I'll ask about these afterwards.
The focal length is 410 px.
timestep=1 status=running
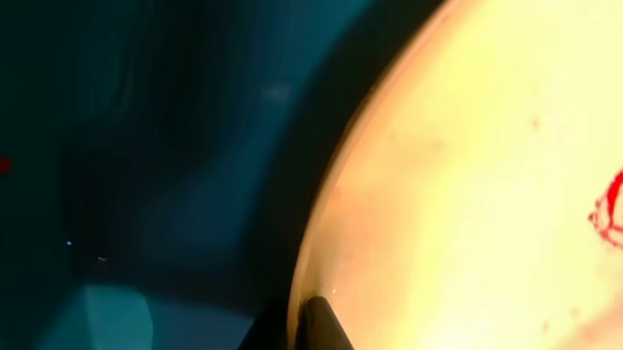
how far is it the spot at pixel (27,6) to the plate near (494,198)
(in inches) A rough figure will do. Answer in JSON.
{"estimate_in": 4}
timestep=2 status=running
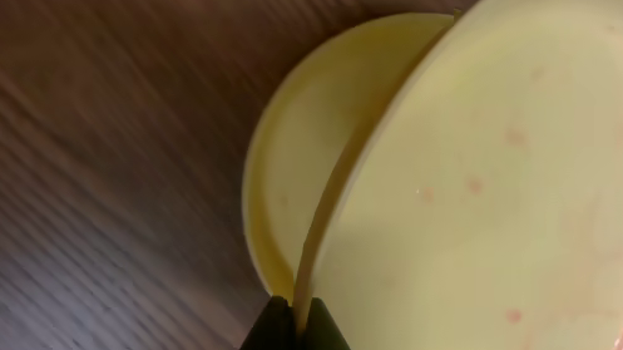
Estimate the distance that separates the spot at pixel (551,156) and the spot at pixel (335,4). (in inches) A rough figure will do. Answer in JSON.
{"estimate_in": 6}
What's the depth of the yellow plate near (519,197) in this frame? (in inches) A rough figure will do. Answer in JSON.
{"estimate_in": 5}
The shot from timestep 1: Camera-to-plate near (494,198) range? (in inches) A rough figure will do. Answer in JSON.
{"estimate_in": 4}
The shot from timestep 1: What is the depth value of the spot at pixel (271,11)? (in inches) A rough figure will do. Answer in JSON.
{"estimate_in": 3}
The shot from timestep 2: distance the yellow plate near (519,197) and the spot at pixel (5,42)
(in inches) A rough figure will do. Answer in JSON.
{"estimate_in": 9}
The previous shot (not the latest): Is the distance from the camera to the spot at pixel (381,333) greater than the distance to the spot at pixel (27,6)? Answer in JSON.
{"estimate": true}
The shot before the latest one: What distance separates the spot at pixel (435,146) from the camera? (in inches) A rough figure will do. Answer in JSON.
{"estimate_in": 4}
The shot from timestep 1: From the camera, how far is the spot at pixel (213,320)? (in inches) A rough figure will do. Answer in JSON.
{"estimate_in": 4}
